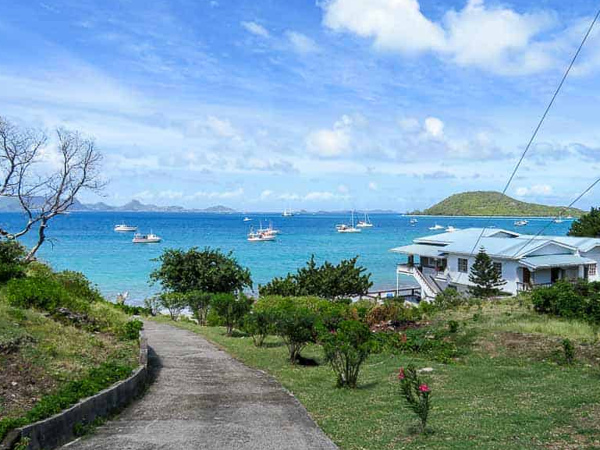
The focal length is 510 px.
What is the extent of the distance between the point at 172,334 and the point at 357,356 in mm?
10203

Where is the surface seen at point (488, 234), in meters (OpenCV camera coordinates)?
(15.13, 0.76, 40.83)

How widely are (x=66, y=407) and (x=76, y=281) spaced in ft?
42.3

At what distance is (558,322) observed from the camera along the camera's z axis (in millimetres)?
16453

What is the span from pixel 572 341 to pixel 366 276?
17.6m

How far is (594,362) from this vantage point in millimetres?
11068

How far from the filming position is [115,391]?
26.1 feet

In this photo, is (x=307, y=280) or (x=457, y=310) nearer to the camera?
(x=457, y=310)

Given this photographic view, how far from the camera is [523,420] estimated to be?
6765 mm

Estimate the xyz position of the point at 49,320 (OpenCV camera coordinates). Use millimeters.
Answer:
(-5551, 2132, 11455)

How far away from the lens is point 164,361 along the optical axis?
12.4 meters

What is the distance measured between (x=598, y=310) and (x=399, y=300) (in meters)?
7.81

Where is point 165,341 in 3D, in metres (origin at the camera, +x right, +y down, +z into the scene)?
(-4.15, 3.63, 15.93)

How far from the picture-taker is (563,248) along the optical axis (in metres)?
35.0

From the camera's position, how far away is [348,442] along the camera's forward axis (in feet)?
21.6

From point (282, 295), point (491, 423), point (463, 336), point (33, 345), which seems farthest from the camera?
point (282, 295)

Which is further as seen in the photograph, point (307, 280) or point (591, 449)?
point (307, 280)

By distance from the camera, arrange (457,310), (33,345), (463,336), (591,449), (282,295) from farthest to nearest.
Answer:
(282,295), (457,310), (463,336), (33,345), (591,449)

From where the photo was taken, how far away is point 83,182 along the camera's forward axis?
1027 inches

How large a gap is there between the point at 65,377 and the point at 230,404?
2644 millimetres

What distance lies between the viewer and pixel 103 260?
73.6 meters

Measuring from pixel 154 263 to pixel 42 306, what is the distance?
58.9m

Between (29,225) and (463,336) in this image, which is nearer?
(463,336)
